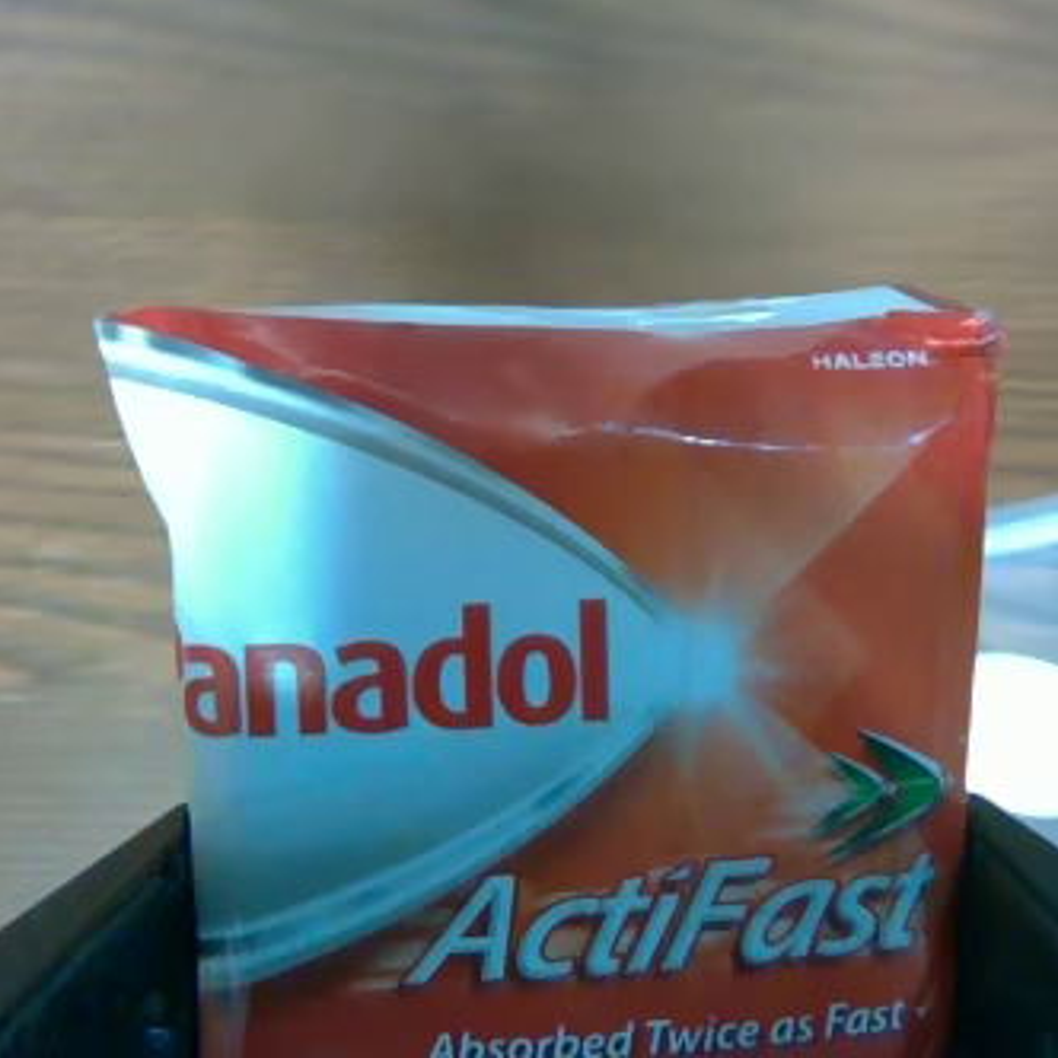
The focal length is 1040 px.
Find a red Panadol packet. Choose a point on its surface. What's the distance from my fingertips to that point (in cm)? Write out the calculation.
Where the fingertips would meet: pixel (547, 852), depth: about 9.5 cm
Red Panadol packet: pixel (575, 536), depth: about 7.4 cm
Forward = object depth - fingertip depth = 7.4 - 9.5 = -2.1 cm
Right of the fingertips: about 0.2 cm
Down from the fingertips: about -3.0 cm
Total distance = sqrt(forward^2 + right^2 + down^2) = sqrt((-2.1)^2 + 0.2^2 + (-3.0)^2) = 3.7 cm
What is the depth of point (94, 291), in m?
0.313
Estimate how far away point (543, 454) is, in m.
0.073
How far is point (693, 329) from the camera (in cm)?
7.7
